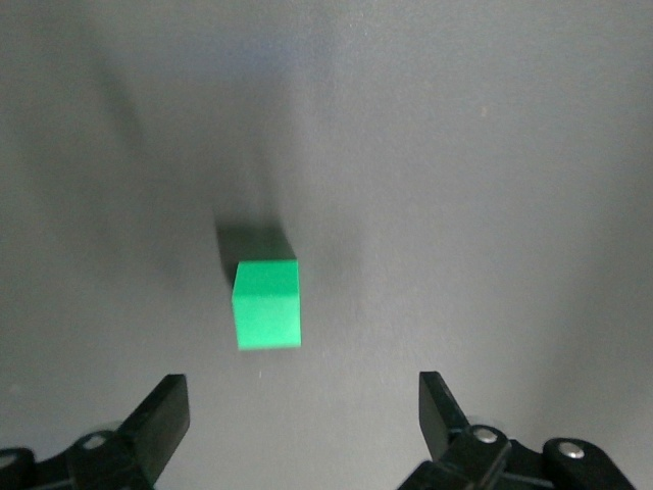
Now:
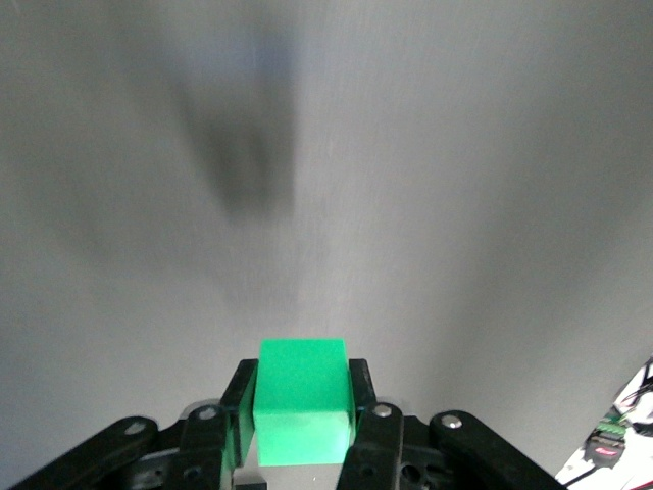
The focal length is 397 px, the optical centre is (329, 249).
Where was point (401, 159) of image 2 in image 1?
[465, 410]
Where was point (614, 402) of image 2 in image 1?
out of view
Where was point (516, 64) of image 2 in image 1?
[536, 363]
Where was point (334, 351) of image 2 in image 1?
moved
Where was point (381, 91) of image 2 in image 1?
[453, 384]
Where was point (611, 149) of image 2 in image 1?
[606, 391]
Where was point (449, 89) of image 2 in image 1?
[495, 378]
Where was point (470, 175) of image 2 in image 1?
[511, 412]
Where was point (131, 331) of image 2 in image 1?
out of view
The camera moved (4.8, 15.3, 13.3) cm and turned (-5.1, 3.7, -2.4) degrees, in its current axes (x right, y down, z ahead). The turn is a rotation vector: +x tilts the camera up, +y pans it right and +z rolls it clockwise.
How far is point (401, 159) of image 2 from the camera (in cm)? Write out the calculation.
In image 1: (465, 410)
Lens distortion: small
Corrected for the turn = (465, 410) rotated by (5.1, -3.7, 2.4) degrees = (427, 372)
Parallax in y = 372 - 159 = 213 px
Pixels from centre = 372 - 249 = 123 px
Depth = (focal length * move down - pixels from centre * move ahead) / parallax = (397 * 15.3 - 123 * 13.3) / 213 = (6074.1 - 1635.9) / 213 = 4438.2 / 213 = 20.8 cm
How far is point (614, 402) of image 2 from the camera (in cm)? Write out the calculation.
In image 1: out of view, so can't triangulate
Estimated depth: about 38.3 cm
